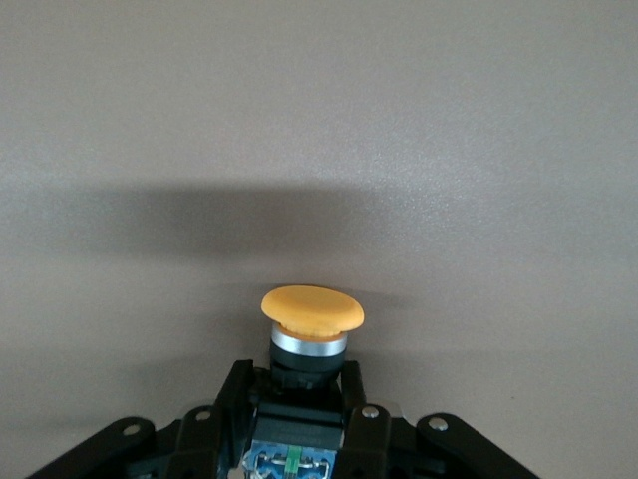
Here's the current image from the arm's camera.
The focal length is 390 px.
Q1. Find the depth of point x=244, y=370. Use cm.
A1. About 14.9 cm from the camera.

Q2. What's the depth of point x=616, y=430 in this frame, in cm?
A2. 16.8 cm or so.

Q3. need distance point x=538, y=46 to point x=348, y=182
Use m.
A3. roughly 0.093 m

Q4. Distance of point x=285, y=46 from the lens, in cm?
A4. 15.1 cm or so.

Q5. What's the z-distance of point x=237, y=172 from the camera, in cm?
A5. Around 15.5 cm.

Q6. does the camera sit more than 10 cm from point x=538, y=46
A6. Yes.

